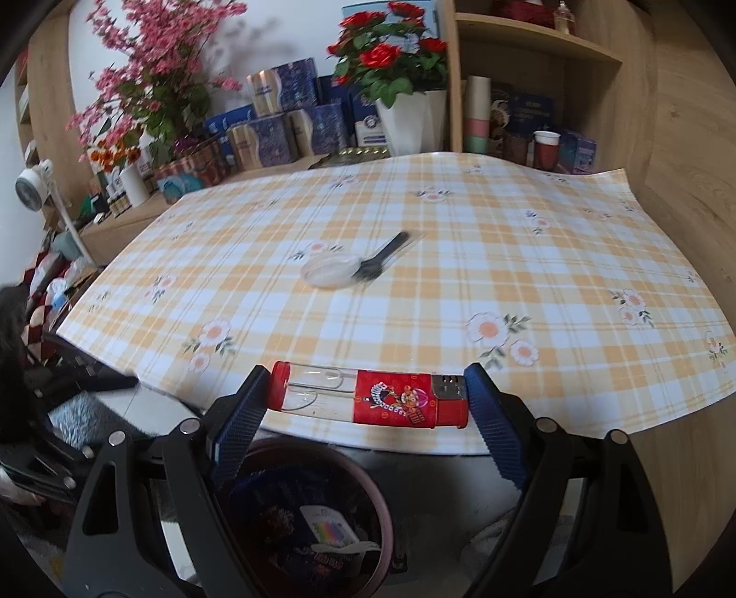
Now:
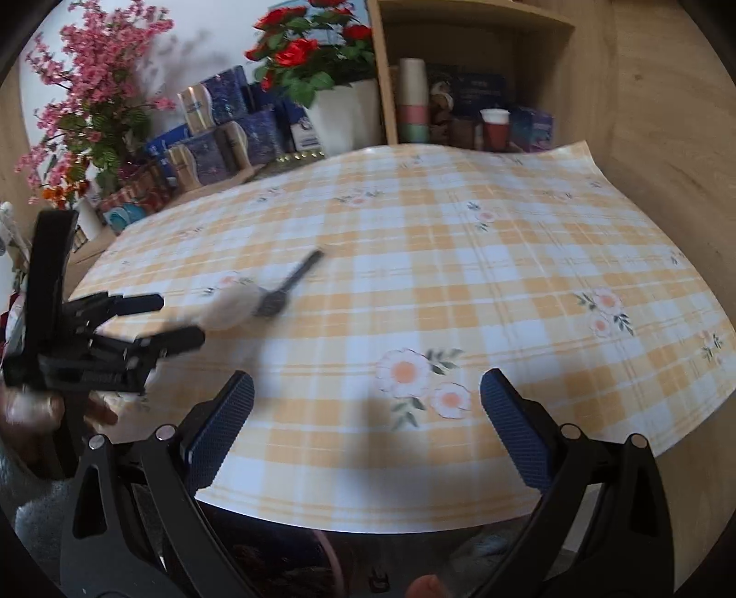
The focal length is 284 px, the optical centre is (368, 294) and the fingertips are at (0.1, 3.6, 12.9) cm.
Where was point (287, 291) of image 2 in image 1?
[381, 260]
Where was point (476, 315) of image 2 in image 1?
[538, 295]
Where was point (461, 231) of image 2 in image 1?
[522, 232]
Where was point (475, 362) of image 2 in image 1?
[539, 328]
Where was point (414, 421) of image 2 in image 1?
[498, 365]
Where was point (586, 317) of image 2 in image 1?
[618, 308]
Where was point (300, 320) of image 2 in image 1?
[396, 284]
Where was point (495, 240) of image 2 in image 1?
[549, 242]
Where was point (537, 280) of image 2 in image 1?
[582, 276]
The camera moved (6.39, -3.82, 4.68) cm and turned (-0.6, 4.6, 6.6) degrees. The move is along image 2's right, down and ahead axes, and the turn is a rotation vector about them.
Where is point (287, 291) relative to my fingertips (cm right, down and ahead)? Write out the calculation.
Same point in image 1: (381, 260)
Lens distortion: small
Without the rotation = (381, 260) rotated by (0.6, -4.6, -6.6) degrees = (354, 257)
Shift in x = 354 - 287 = 67 px
Pixels from centre = 354 - 368 = -14 px
Depth = (focal length * move right - pixels from centre * move ahead) / shift = (284 * 6.39 - (-14) * 4.68) / 67 = (1814.76 - (-65.52)) / 67 = 1880.28 / 67 = 28.1 cm
Right of the camera: about -8.3 cm
Down from the camera: about -0.3 cm
Offset = (right, down, depth) - fingertips = (-8.3, -0.3, 28.1) - (0.1, 3.6, 12.9) = (-8.4, -3.9, 15.2) cm
Between the fingers? no
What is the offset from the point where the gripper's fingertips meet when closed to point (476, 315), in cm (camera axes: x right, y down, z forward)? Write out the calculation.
Same point in image 1: (538, 295)
Lens distortion: too large to triangulate
Depth: about 22.0 cm
Right of the camera: about 8.8 cm
Down from the camera: about 1.7 cm
Offset = (right, down, depth) - fingertips = (8.8, 1.7, 22.0) - (0.1, 3.6, 12.9) = (8.7, -1.9, 9.1) cm
Between the fingers? no
